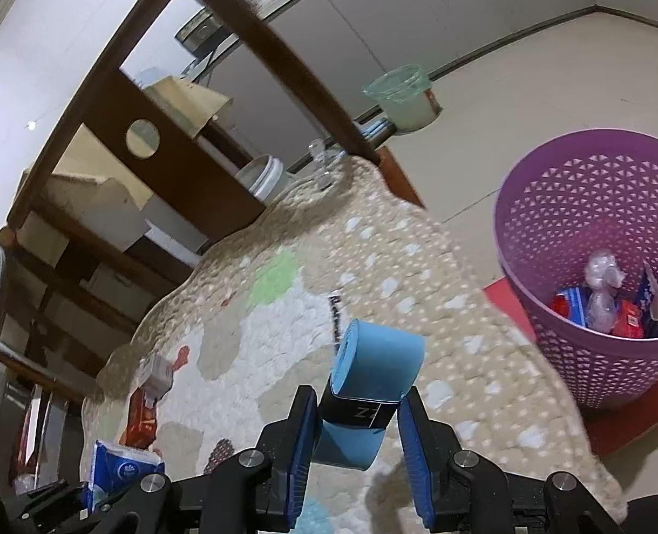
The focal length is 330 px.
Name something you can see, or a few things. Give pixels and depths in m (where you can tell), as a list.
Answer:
- purple bin [624,261]: 0.282 m
- blue roll [368,396]: 0.105 m
- red mat [651,401]

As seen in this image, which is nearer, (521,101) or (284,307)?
(284,307)

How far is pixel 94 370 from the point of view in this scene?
21.42 inches

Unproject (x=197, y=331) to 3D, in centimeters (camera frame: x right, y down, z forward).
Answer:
(-18.4, 8.5, 42.9)

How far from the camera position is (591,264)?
29.9 centimetres

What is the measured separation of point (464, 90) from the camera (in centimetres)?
121.4

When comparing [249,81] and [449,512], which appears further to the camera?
[249,81]

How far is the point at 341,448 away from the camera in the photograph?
11.2 cm

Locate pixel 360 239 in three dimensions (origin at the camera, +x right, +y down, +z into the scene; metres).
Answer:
(0.028, -0.025, 0.298)

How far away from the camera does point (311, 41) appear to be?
48.96 inches

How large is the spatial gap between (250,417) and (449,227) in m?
0.742

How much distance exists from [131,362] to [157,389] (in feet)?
0.670

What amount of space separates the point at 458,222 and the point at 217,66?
1238 millimetres

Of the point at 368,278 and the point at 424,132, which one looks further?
the point at 424,132

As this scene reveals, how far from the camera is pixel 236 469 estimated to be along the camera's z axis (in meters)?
0.069

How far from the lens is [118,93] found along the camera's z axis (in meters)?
0.303

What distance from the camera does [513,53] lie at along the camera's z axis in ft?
3.913

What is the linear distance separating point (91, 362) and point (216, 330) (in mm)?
393
